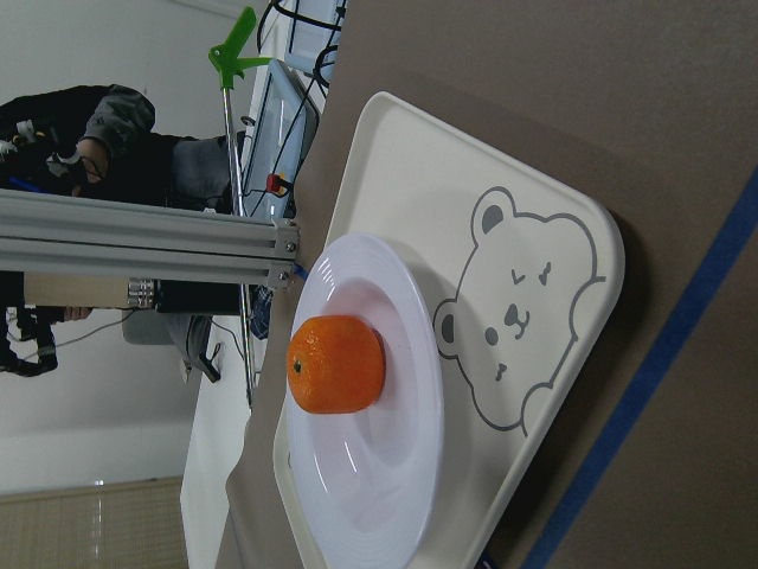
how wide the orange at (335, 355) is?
approx. 6.6 centimeters
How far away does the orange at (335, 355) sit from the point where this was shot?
approx. 36.0 centimeters
